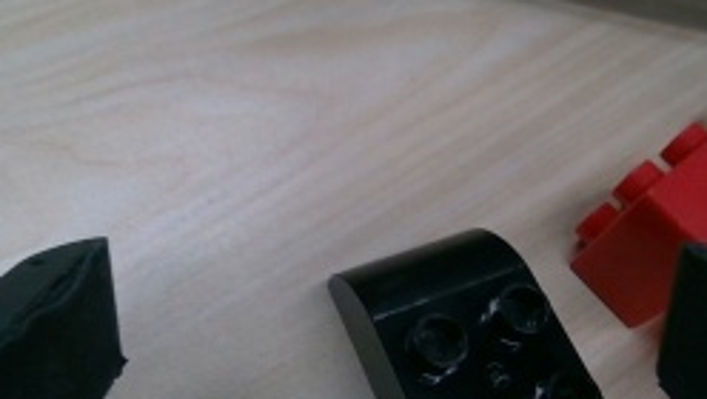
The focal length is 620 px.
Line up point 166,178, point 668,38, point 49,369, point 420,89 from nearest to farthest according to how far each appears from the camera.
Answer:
1. point 49,369
2. point 166,178
3. point 420,89
4. point 668,38

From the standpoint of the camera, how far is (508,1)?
0.179 meters

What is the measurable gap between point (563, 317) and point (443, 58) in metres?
0.073

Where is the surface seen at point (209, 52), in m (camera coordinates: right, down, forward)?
(-0.036, -0.036, 0.156)

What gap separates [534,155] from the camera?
0.501 ft

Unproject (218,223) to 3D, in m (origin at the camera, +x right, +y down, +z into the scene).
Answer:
(-0.029, 0.005, 0.133)

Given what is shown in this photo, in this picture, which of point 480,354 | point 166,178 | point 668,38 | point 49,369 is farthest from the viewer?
point 668,38

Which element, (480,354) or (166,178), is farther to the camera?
(166,178)

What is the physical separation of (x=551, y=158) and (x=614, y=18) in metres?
0.056

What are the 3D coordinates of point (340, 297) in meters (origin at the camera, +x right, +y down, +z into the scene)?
(-0.003, 0.019, 0.120)

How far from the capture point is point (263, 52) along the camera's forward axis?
158 millimetres

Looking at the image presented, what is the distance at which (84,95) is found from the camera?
14.4 cm

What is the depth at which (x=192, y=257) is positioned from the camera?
128 mm

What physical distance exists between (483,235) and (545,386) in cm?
3.1

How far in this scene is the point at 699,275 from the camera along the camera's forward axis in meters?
0.082

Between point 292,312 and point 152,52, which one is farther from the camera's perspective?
point 152,52

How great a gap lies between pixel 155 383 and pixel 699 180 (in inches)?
4.24

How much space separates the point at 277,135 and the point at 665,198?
8.2 cm

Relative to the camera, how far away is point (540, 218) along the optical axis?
0.144 meters

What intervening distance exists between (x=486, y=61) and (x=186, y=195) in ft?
0.281

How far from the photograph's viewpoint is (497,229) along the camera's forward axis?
5.54 inches

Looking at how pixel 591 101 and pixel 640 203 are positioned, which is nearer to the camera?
pixel 640 203

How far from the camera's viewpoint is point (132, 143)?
0.140 metres
